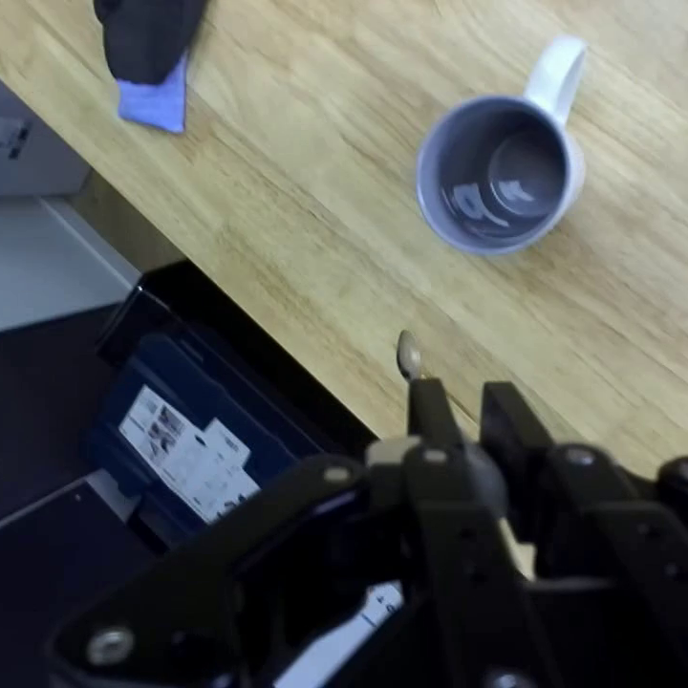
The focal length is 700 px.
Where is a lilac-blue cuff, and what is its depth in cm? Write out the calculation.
Position in the image: (155, 98)
Endpoints: (119, 91), (184, 94)
Span in pixels = sqrt((184 - 119)**2 + (94 - 91)**2) = 65 px
Real span ~ 5.5 cm
Depth = focal length * real span / span in pixels = 700 * 5.5 / 65 = 59.2 cm
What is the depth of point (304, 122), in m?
0.547
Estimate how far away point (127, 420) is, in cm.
99.5
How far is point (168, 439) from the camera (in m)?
0.971
